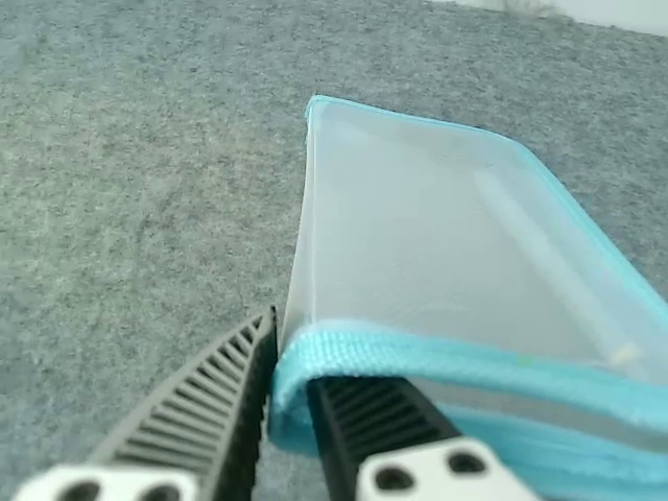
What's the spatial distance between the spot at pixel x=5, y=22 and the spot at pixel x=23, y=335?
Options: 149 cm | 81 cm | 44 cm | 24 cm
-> 24 cm
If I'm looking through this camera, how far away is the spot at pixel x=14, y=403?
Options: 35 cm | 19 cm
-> 19 cm
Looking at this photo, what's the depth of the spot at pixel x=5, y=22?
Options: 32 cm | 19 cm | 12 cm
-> 32 cm
